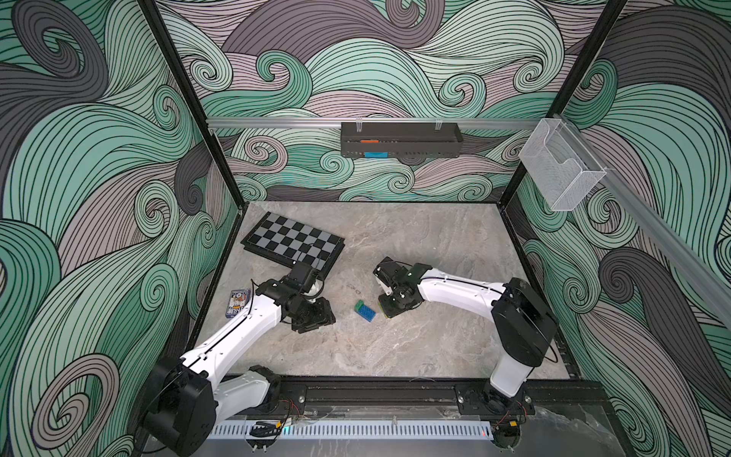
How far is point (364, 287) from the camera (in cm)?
97.5
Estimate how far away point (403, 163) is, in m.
1.132
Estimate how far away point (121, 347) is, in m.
0.651
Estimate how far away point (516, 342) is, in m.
0.469
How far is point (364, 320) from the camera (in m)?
0.895
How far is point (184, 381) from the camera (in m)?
0.440
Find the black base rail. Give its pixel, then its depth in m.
(306, 398), 0.752 m
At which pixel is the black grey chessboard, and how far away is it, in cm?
(299, 246), 103.3 cm
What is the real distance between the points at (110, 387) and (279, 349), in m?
0.384
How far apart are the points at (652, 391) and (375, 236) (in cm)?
84.9
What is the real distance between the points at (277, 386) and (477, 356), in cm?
57.3
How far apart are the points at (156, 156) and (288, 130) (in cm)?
42.4
